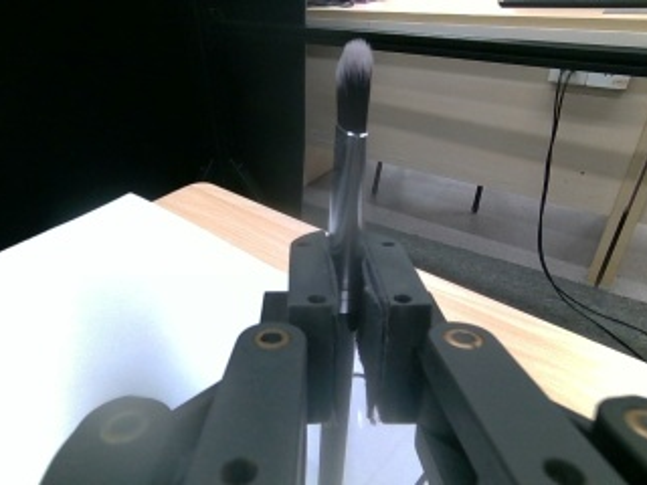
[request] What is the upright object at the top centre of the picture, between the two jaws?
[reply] A brush
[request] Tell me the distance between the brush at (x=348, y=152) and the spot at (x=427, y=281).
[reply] Approx. 13.2 inches
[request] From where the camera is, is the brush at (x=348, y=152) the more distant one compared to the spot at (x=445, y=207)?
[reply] No
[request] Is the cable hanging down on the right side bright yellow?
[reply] No, it's black.
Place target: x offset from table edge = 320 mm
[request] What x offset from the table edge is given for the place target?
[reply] 320 mm
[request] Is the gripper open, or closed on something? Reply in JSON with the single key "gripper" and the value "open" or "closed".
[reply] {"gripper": "closed"}
